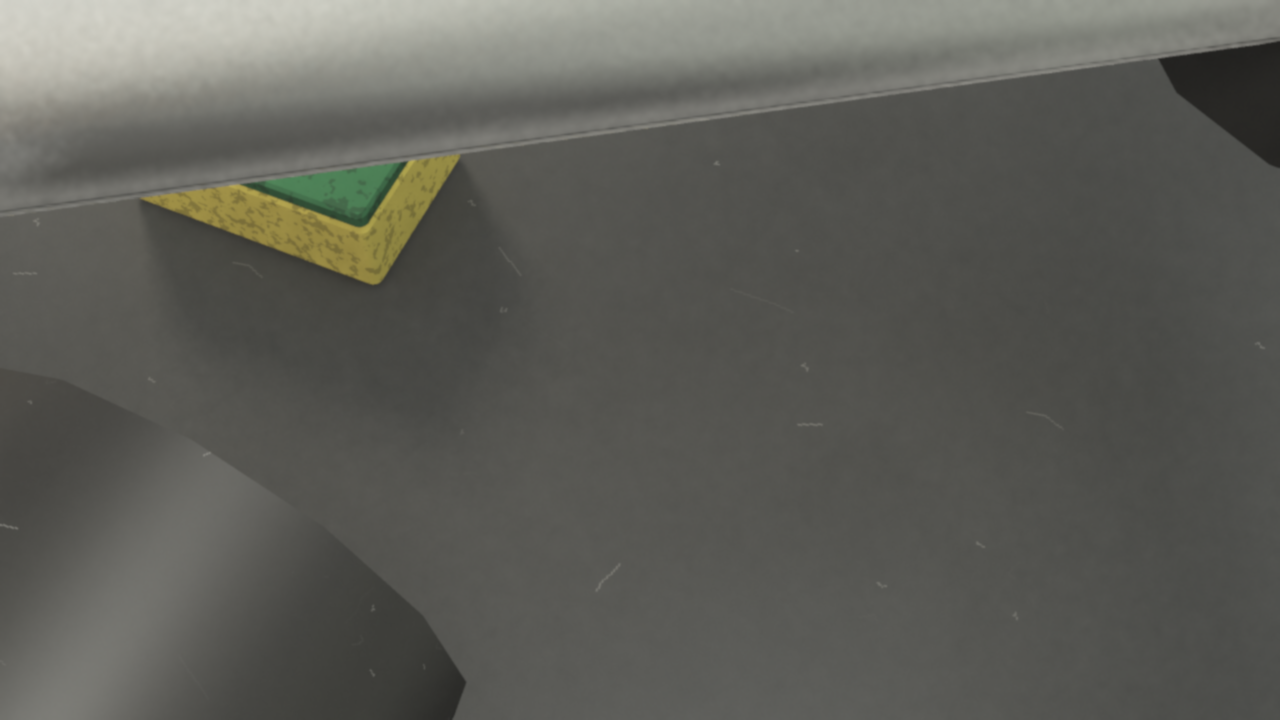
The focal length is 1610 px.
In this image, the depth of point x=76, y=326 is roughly 0.479 metres.
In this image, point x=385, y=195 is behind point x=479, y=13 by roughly 0.286 metres.
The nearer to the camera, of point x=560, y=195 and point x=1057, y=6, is point x=1057, y=6.
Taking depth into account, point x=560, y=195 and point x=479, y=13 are 0.325 metres apart.
